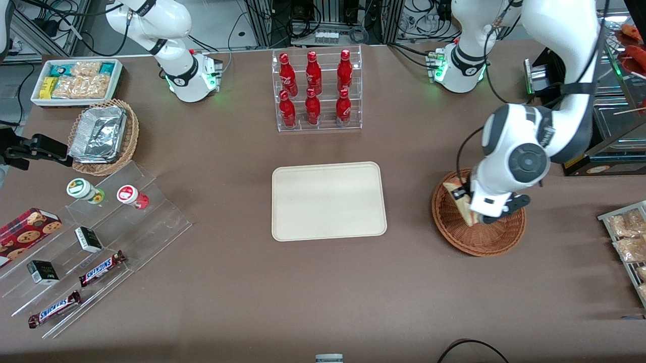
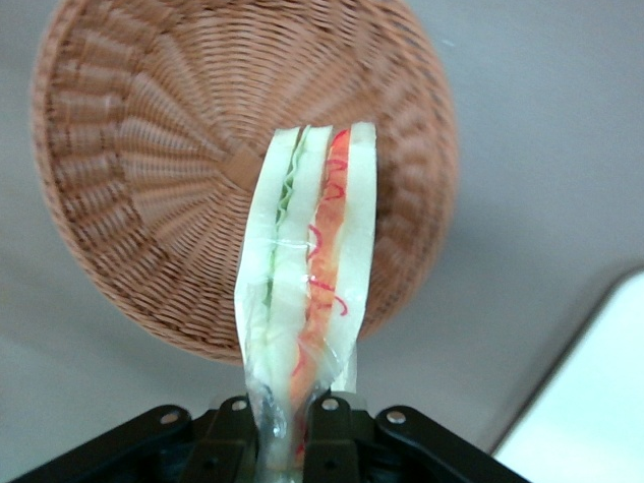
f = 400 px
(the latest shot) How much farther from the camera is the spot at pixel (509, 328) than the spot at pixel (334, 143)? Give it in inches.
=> Around 5.8 inches, I think.
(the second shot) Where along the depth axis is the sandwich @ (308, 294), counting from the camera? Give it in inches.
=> It's about 5.4 inches away.
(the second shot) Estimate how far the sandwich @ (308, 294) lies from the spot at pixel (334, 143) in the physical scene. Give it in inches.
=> Straight line: 2.8 inches.
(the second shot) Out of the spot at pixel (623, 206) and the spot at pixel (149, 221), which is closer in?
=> Closer: the spot at pixel (623, 206)
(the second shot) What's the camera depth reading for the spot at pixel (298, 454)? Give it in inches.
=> I'd say 4.5 inches.
